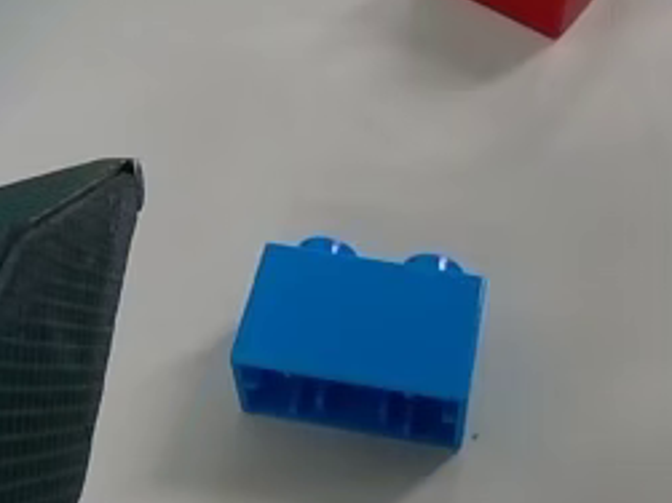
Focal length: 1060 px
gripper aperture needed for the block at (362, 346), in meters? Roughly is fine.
Roughly 0.03 meters
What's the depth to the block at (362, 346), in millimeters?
Roughly 140 millimeters
